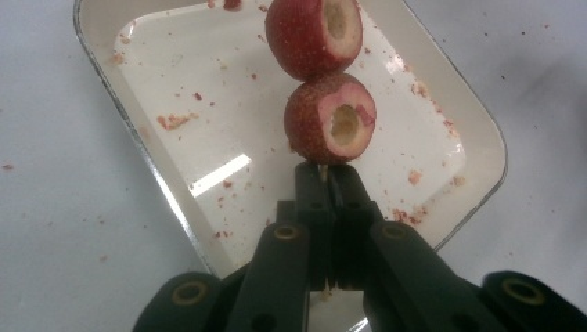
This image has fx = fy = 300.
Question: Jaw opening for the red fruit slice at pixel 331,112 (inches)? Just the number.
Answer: 0.9

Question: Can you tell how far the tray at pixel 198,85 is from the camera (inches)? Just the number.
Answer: 4.7

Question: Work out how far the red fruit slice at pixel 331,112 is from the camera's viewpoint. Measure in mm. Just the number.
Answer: 72

